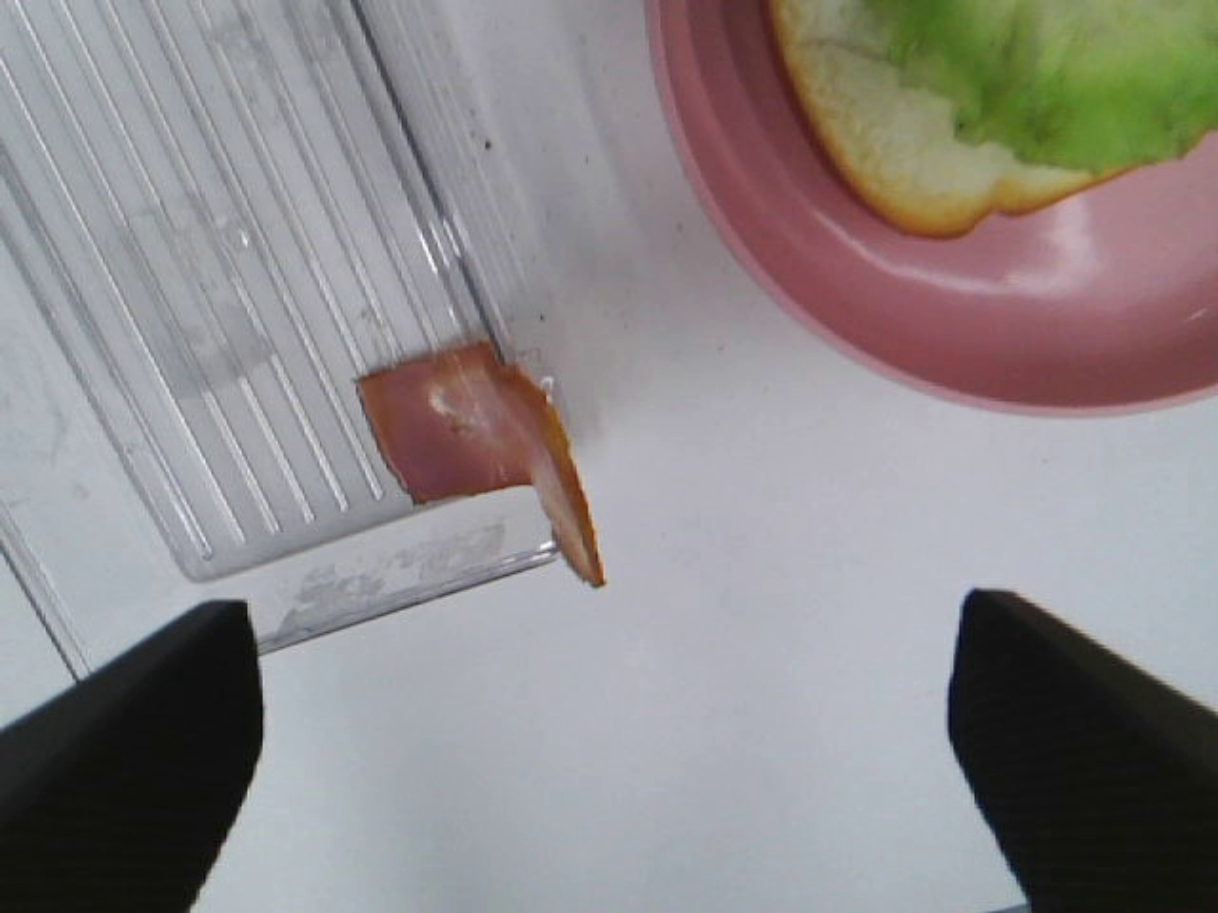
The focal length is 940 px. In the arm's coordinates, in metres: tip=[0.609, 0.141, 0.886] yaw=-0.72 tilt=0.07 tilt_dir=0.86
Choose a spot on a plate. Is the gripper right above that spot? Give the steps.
Plate: at (1072, 305)
Going straight down, the gripper lands at: (597, 370)
Offset right in the picture: about 0.125 m
Offset up in the picture: about 0.023 m
Picture right, in the arm's axes = (cos(yaw), sin(yaw)) = (cos(-0.72), sin(-0.72)) = (0.752, -0.659)
Picture up, in the arm's axes = (-sin(yaw), cos(yaw)) = (0.659, 0.752)
Move = offset right * picture right + offset up * picture up = 0.125 * (0.752, -0.659) + 0.023 * (0.659, 0.752) = (0.109, -0.065) m
New position = tip + move = (0.609, 0.141) + (0.109, -0.065) = (0.718, 0.076) m
Distance to move = sqrt(0.109^2 + (-0.065)^2) = 0.127 m
Lined up (within 0.02 m)? 0.127 >= 0.02, so no
